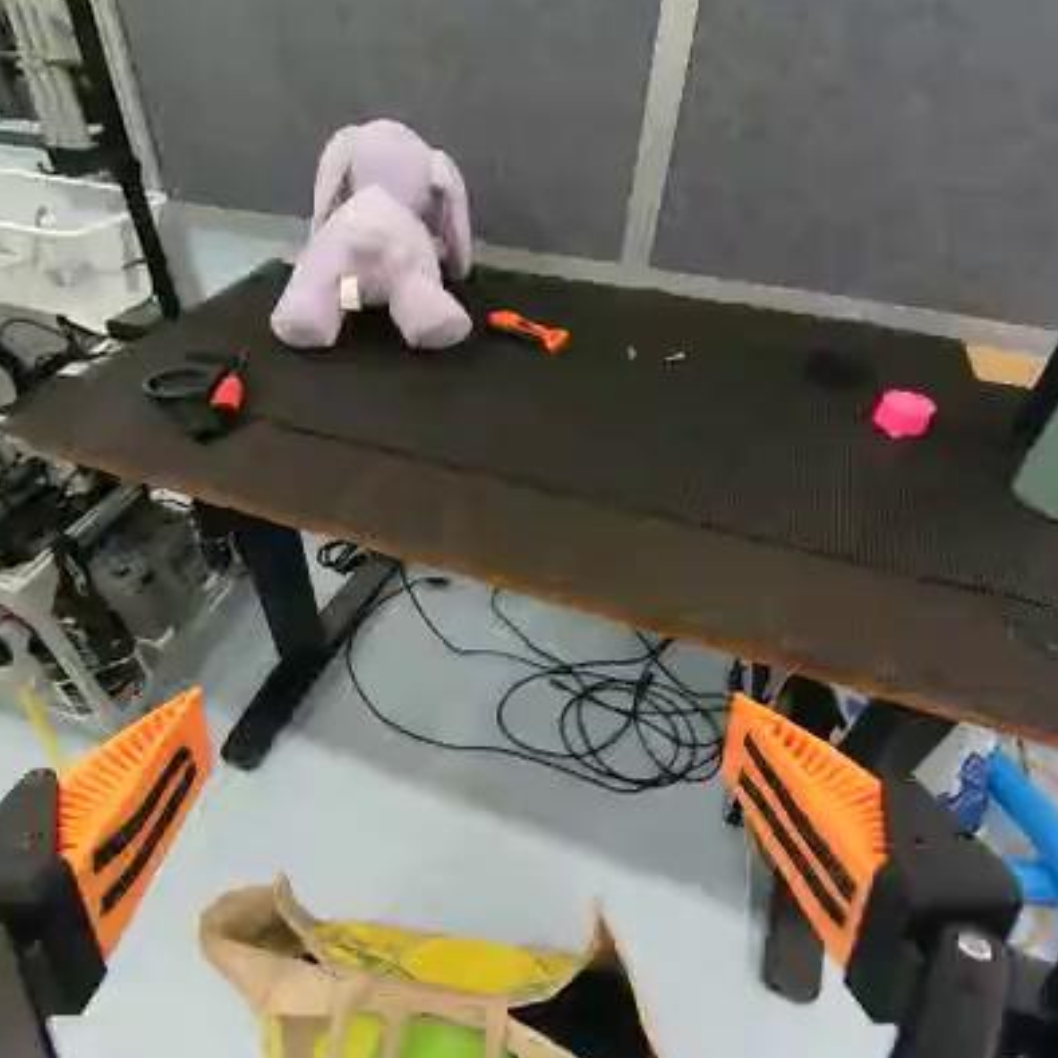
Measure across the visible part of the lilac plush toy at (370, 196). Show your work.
Real span: about 20.8 cm
Edge pixels: (370, 122), (370, 307)
Apparent span = 307 - 122 = 185 px
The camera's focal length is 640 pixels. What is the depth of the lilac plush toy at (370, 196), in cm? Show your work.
Depth = focal length * real span / apparent span = 640 * 20.8 / 185 = 72.0 cm
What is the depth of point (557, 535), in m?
0.548
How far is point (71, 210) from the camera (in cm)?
100.9
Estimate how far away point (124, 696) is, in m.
1.098
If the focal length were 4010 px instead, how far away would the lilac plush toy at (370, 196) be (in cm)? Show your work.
Depth = focal length * real span / apparent span = 4010 * 20.8 / 185 = 450.9 cm
